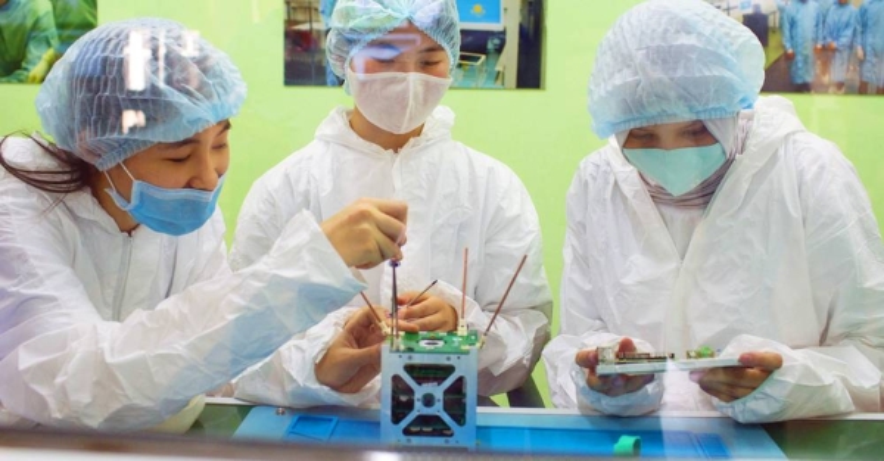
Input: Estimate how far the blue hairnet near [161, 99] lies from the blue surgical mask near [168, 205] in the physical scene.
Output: ~0.13 meters.
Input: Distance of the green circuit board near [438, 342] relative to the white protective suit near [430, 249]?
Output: ~0.18 meters.
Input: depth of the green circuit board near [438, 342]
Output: ~1.55 meters.
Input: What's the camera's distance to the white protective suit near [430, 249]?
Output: ~1.69 meters.
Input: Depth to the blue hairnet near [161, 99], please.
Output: ~1.57 meters.
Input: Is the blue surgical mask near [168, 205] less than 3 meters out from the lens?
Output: Yes.
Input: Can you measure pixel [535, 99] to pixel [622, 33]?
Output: ~0.15 meters.
